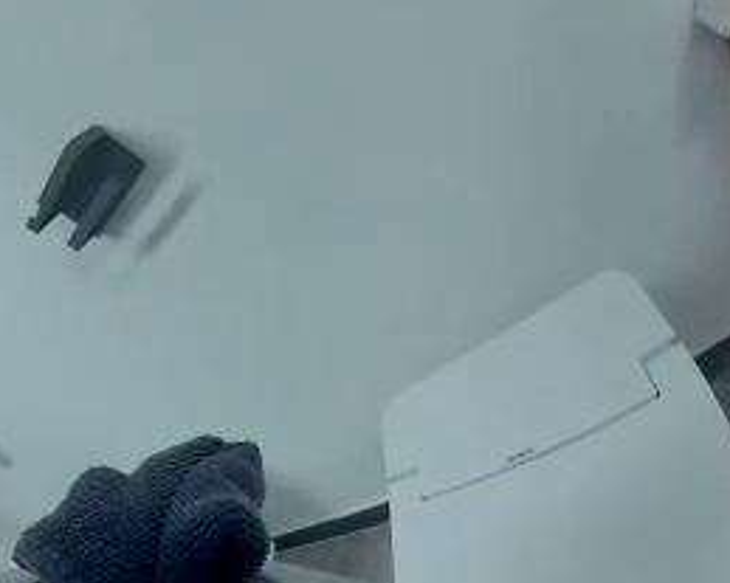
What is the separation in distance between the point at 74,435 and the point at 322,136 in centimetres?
101.9

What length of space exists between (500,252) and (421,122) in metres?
0.239

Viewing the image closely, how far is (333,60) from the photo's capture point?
538mm

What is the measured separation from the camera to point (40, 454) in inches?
39.65

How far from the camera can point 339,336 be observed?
31.42 inches

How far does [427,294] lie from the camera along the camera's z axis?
75.9cm

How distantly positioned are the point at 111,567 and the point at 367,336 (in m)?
0.741

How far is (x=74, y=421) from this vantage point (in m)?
0.911

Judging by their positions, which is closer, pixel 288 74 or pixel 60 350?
pixel 288 74

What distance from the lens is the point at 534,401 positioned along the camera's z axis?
1.869 feet

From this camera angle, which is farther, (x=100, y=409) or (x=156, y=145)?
(x=100, y=409)

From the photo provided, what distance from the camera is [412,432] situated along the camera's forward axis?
65.9 centimetres

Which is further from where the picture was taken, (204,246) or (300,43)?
(204,246)

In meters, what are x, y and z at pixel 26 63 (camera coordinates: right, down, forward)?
(-0.440, -0.362, 0.452)

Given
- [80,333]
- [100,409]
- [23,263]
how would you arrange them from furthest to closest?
1. [100,409]
2. [80,333]
3. [23,263]

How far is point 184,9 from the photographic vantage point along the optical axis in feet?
1.539

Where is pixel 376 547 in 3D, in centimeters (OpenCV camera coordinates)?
(8.1, 70.5, 113.8)

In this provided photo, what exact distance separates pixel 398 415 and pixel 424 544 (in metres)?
0.214

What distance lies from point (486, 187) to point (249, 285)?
0.396m

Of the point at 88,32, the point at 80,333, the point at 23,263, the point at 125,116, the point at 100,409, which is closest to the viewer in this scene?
the point at 88,32

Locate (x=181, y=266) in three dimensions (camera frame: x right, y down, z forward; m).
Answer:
(-0.302, -0.049, 0.685)

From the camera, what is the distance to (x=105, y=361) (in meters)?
0.794

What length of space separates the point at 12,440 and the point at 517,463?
1.366 meters
